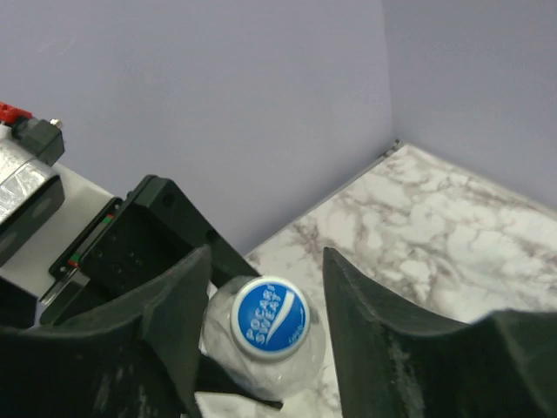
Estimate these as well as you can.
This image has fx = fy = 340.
The photo places the spot at pixel column 252, row 92 at a depth of 61.7cm.
The spot at pixel column 299, row 56 lies at roughly 62.9cm from the camera.
Of the spot at pixel column 346, row 176 and the spot at pixel column 521, row 19, nearest the camera position is the spot at pixel column 521, row 19.
